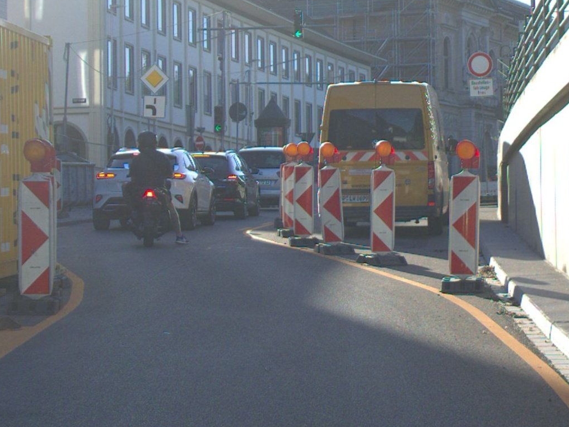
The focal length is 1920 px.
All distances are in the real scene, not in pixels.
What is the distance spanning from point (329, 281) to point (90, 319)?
504 centimetres

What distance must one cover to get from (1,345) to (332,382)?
127 inches

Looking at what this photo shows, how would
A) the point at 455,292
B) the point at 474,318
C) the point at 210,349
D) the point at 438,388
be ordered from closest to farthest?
the point at 438,388 < the point at 210,349 < the point at 474,318 < the point at 455,292

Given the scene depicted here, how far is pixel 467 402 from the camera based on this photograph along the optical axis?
11.5m

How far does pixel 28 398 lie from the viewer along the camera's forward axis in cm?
1161

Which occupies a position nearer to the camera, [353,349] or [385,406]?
[385,406]

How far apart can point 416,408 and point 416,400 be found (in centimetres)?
42

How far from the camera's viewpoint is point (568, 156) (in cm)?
2141

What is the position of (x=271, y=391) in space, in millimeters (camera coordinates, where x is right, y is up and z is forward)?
(-77, -1110, 12057)

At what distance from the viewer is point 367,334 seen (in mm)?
15575

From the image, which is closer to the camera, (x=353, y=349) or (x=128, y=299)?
(x=353, y=349)

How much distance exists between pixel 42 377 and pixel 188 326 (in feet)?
12.2

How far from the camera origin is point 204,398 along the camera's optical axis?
38.1ft

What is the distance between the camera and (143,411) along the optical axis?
1104cm

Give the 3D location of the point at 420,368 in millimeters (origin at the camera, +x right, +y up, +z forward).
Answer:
(933, -1052, 13160)

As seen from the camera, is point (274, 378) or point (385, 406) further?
point (274, 378)

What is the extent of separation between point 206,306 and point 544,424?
24.7ft

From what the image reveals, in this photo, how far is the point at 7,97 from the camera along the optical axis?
18481 millimetres

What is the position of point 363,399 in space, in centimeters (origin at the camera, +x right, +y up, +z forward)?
(48, -112, 1166)

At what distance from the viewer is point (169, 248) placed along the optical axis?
2773 centimetres

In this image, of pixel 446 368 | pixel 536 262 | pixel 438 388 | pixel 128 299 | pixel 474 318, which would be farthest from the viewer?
pixel 536 262

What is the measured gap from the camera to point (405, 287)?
2032 cm

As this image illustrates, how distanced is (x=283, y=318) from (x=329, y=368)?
372cm
